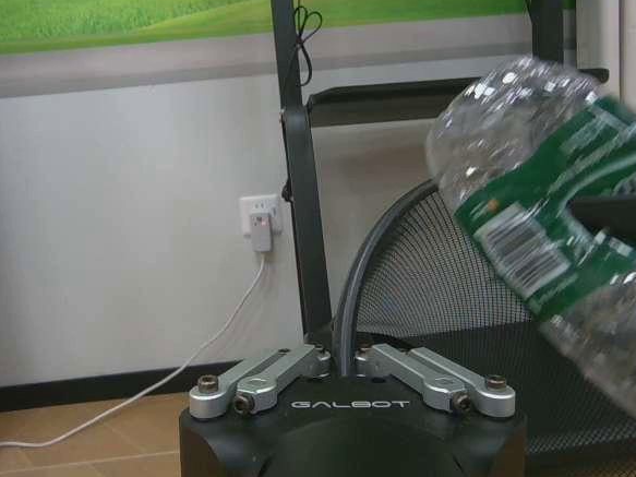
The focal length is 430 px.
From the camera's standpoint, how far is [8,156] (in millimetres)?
907

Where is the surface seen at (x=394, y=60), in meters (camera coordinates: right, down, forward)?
(0.166, -0.389, 0.939)

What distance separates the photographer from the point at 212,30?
0.903 m

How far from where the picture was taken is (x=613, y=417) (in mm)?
600

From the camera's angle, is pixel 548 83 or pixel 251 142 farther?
pixel 251 142

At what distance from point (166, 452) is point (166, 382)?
0.241 metres

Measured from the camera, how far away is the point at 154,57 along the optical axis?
0.902 meters

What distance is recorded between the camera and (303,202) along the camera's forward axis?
68.7cm

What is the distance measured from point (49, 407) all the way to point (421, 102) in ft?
3.381

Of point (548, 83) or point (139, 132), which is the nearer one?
point (548, 83)

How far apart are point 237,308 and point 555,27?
0.881 metres

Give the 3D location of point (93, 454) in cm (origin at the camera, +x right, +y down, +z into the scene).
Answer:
(-41.2, 39.6, 77.7)

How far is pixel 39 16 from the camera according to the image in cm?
87.3

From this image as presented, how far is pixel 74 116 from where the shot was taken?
35.69 inches

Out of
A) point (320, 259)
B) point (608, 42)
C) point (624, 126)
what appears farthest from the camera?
point (608, 42)

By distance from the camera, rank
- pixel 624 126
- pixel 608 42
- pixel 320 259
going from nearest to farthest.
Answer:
pixel 624 126
pixel 320 259
pixel 608 42

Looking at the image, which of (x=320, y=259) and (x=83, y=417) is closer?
(x=320, y=259)

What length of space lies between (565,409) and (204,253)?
0.739m

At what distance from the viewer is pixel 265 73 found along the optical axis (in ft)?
3.029

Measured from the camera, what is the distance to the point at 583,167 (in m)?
0.161

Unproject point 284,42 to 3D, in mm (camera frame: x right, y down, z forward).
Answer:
(-62, -360, 785)

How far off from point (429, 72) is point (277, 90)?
33.5 cm

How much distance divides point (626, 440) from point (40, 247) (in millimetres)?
1117
